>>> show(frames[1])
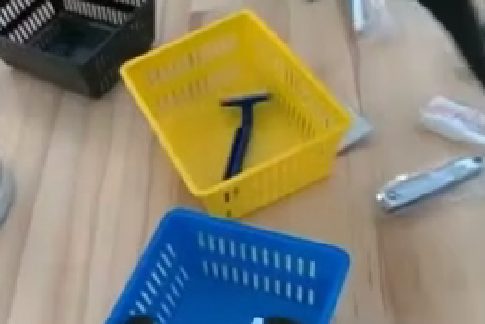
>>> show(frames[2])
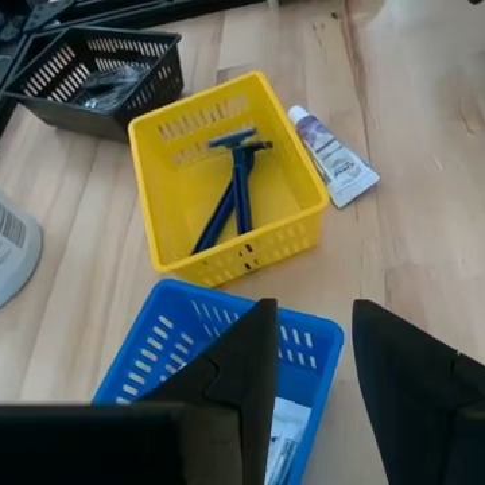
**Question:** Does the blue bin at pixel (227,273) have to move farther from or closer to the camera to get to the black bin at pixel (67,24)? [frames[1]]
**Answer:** Farther

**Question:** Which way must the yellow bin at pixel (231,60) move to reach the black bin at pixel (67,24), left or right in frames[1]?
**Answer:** Left

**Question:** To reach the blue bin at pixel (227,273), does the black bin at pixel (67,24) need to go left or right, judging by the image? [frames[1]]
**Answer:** Right

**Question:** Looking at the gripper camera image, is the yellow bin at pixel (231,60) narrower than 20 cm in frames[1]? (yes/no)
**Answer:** Yes

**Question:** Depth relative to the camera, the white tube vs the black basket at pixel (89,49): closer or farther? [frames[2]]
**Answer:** Closer

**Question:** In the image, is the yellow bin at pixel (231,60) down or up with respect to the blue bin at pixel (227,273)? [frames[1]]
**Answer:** Up

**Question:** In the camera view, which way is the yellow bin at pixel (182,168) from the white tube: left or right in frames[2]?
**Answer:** Left

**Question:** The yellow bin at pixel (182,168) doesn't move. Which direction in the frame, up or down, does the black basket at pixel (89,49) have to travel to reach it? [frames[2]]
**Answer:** Down

